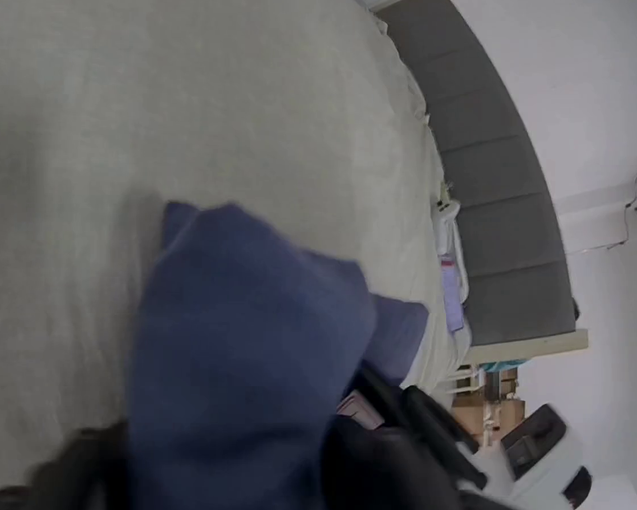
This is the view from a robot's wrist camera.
Prompt: Quick sanity check: the surface at (90, 211) more than 5.3 cm out from the camera?
Response: Yes

Prompt: What's the straight distance from the surface at (398, 263) over to the surface at (73, 212)?
Response: A straight line from the surface at (398, 263) to the surface at (73, 212) would be 36.1 cm long.

Prompt: Tell me how much more distant the surface at (478, 155) is than the surface at (235, 51).
Response: Compared with the surface at (235, 51), the surface at (478, 155) is farther from the lens by 56.7 cm.

Prompt: Using depth, how far is the surface at (408, 174) from the surface at (235, 51)?
Response: Straight-line distance, the surface at (408, 174) to the surface at (235, 51): 39.4 cm.

